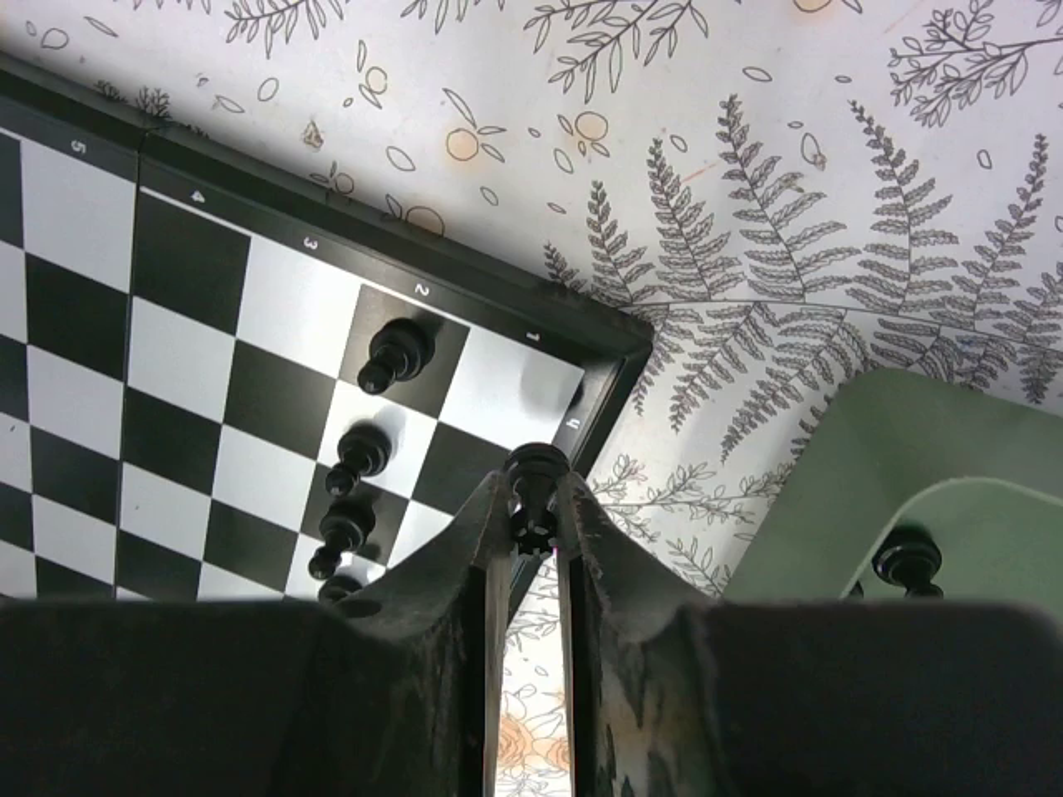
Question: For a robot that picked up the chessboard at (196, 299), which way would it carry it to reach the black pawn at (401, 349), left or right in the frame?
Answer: right

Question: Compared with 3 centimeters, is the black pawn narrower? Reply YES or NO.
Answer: YES

